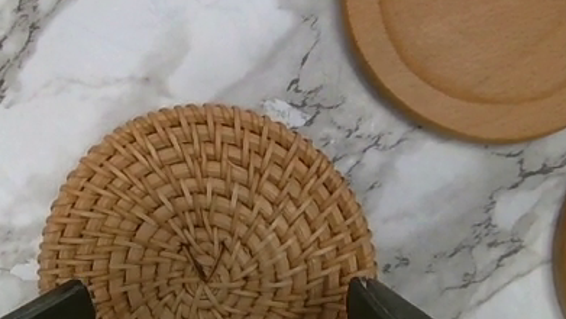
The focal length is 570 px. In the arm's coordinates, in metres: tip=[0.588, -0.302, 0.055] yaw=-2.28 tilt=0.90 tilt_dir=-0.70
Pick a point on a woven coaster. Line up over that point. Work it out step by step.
Woven coaster: pixel (216, 238)
Where the gripper would land: (220, 286)
Offset right in the image: about -0.001 m
Offset up in the image: about 0.014 m
Image right, in the arm's axes = (cos(yaw), sin(yaw)) = (cos(-2.28), sin(-2.28)) = (-0.651, -0.759)
Image up, in the arm's axes = (-sin(yaw), cos(yaw)) = (0.759, -0.651)
Move = offset right * image right + offset up * image up = -0.001 * (-0.651, -0.759) + 0.014 * (0.759, -0.651) = (0.011, -0.008) m
Target = tip + move = (0.588, -0.302) + (0.011, -0.008) = (0.599, -0.310) m
Distance to move = sqrt(0.011^2 + (-0.008)^2) = 0.014 m
Lined up before moving (within 0.02 m)? 0.014 < 0.02, so yes
